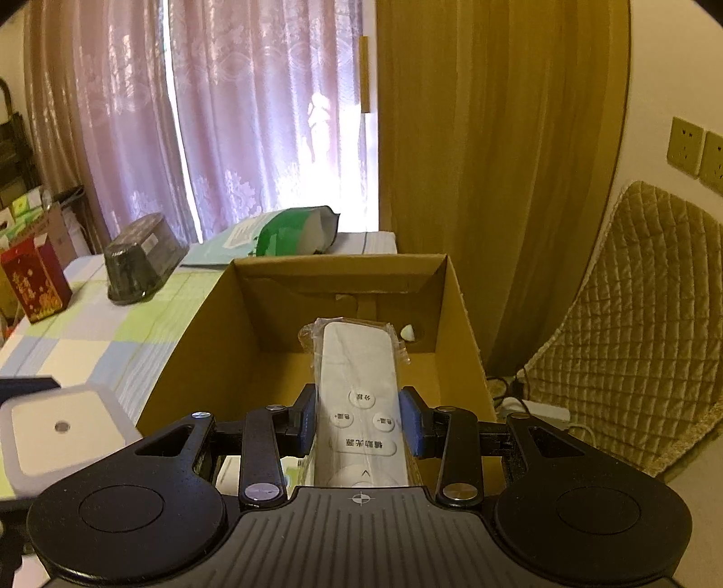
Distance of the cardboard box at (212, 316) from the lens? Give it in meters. 0.273 m
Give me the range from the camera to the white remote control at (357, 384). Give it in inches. 5.7 in
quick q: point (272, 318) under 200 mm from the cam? No
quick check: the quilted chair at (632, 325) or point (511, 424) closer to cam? Point (511, 424)
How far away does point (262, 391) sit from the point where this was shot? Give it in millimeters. 343 mm
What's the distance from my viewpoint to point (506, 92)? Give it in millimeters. 440 mm
